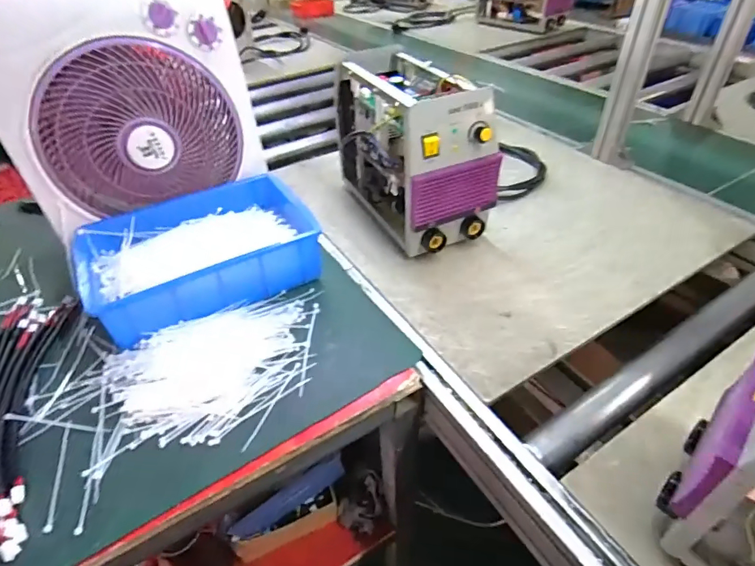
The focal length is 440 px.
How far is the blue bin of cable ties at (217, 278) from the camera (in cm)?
63.3
